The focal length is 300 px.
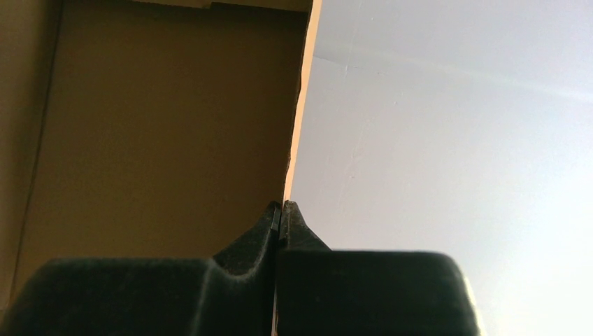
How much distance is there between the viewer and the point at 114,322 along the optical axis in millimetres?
29

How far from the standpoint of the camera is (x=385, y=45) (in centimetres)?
55.5

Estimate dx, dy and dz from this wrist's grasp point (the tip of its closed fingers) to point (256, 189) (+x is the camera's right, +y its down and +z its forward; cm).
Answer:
(-1.7, -0.7, 3.4)

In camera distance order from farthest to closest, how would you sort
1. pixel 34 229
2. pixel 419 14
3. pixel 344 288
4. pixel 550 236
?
pixel 550 236
pixel 419 14
pixel 34 229
pixel 344 288

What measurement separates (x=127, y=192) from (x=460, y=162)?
57.3 cm

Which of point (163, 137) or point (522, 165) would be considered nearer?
point (163, 137)

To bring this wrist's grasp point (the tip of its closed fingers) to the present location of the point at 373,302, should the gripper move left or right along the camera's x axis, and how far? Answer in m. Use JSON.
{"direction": "right", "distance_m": 0.016}

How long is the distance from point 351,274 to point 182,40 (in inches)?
7.77

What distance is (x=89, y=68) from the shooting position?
0.191m

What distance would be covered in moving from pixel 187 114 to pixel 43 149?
0.307ft

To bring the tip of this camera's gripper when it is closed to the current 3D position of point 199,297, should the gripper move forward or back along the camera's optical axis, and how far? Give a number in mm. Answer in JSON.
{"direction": "back", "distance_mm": 117}

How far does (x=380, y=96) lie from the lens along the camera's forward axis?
568 millimetres

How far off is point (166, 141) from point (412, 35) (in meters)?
0.518

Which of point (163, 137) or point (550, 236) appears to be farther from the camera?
point (550, 236)

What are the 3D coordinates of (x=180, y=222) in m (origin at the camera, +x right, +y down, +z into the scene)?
(-0.072, 0.032, 0.187)

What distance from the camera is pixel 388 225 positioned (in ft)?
1.967

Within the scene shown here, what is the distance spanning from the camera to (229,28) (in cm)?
18.7

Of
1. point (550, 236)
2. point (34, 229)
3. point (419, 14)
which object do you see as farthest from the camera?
point (550, 236)

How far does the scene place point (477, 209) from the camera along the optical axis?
1.930ft

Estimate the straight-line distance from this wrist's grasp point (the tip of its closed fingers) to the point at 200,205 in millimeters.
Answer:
64

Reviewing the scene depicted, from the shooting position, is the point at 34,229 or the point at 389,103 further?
the point at 389,103

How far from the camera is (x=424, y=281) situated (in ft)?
0.105

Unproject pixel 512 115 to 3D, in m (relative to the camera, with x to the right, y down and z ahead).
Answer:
(0.405, -0.105, 0.563)

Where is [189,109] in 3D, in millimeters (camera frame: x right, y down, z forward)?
(-67, -38, 189)

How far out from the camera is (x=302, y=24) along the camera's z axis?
0.186 m

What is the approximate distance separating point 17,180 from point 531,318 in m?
0.831

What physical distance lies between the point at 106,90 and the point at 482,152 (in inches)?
24.05
